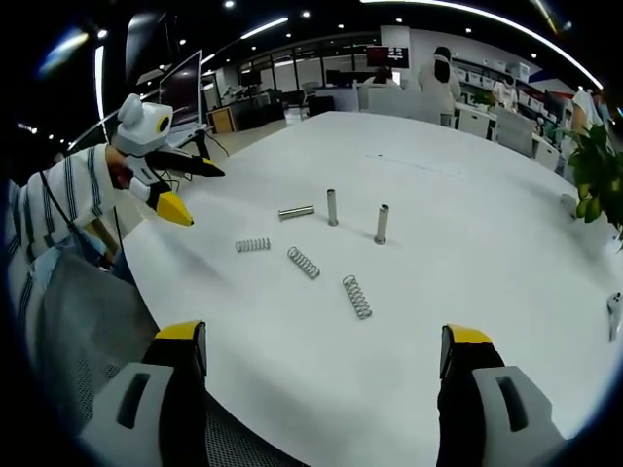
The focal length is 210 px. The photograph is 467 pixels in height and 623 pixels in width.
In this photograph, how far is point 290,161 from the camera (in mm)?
523

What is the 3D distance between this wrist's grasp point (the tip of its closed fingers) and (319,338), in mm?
80

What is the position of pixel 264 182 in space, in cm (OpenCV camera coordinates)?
(-12.7, -12.6, 44.8)

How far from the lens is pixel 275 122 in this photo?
434.5cm

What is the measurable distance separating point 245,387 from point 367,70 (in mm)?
5567

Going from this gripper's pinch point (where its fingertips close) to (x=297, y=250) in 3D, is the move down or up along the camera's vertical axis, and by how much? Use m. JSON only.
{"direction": "up", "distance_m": 0.044}

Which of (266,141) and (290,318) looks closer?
(290,318)

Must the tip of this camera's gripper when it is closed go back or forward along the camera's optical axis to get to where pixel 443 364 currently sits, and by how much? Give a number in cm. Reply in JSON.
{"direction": "back", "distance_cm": 6.6}

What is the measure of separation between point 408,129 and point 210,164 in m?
0.745

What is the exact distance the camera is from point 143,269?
0.285 metres

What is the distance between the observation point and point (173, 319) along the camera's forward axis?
0.212 m

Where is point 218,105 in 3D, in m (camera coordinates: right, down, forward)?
(-2.769, -3.615, 4.289)

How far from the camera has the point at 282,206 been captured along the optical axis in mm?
366

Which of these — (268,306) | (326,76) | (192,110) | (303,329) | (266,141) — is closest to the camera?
(303,329)

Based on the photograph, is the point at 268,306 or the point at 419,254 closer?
the point at 268,306

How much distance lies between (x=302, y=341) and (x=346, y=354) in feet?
0.152

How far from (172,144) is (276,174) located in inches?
12.63

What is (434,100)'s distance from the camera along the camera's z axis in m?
0.865

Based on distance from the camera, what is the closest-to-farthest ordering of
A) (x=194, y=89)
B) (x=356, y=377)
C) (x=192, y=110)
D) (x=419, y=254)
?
(x=356, y=377)
(x=419, y=254)
(x=194, y=89)
(x=192, y=110)

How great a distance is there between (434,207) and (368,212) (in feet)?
0.413

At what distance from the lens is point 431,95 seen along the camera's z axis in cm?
85.9

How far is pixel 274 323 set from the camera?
0.209 meters

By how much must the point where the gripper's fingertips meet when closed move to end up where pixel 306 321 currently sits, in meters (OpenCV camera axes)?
(-0.019, 0.028, 0.083)

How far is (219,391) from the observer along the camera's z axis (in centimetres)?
15.0

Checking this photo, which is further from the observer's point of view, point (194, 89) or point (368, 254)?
point (194, 89)

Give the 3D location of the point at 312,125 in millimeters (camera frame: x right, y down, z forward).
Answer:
(-30, -500, 818)

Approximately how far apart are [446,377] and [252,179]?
50.3 centimetres
